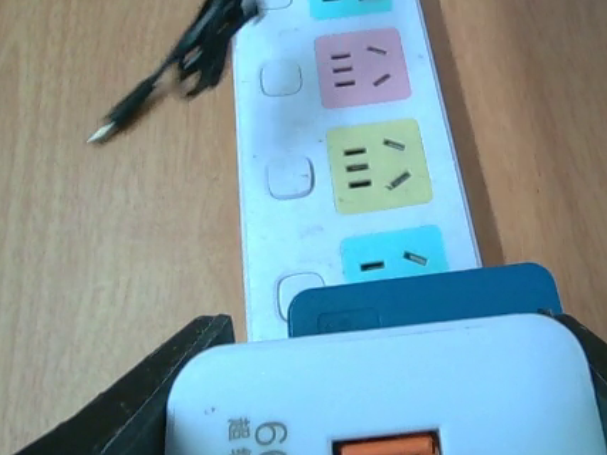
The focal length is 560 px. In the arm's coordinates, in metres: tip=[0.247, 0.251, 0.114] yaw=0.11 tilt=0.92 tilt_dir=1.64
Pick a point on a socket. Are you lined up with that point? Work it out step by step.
Socket: pixel (363, 71)
Where the gripper would land, going straight down: (383, 347)
Offset right in the image ≈ -0.004 m
Offset up in the image ≈ 0.111 m
Image right, in the arm's axes = (cos(yaw), sin(yaw)) = (cos(0.11), sin(0.11)) = (0.994, 0.110)
Image up, in the arm's axes = (-sin(yaw), cos(yaw)) = (-0.110, 0.994)
Move = offset right × image right + offset up × image up = -0.004 × (0.994, 0.110) + 0.111 × (-0.110, 0.994) = (-0.016, 0.110) m
Target = tip + move = (0.247, 0.251) + (-0.016, 0.110) = (0.231, 0.361) m
Length of the move = √((-0.016)² + 0.110²) = 0.111 m
Lined up (within 0.02 m)? 0.111 ≥ 0.02, so no
